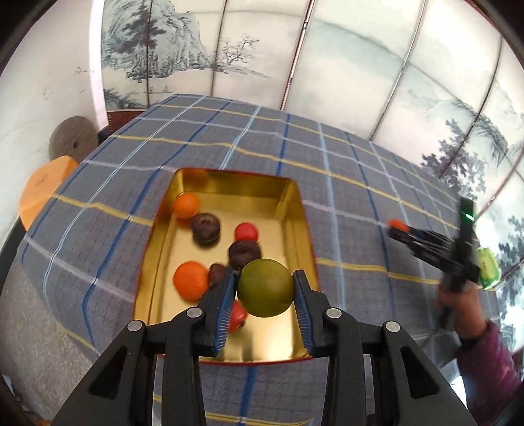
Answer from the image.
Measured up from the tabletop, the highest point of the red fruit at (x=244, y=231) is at 2.7 centimeters.
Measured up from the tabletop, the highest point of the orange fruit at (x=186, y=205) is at 3.2 centimeters.
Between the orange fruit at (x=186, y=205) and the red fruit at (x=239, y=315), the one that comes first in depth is the red fruit.
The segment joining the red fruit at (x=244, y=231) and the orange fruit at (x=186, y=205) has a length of 8.4 centimeters.
